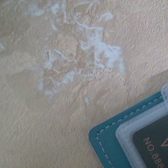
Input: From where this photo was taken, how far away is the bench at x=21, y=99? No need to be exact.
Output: 12 centimetres
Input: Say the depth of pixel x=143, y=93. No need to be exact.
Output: 10 centimetres
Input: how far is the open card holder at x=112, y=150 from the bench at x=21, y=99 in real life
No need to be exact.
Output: 5 centimetres
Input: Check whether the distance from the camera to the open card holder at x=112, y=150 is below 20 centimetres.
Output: yes
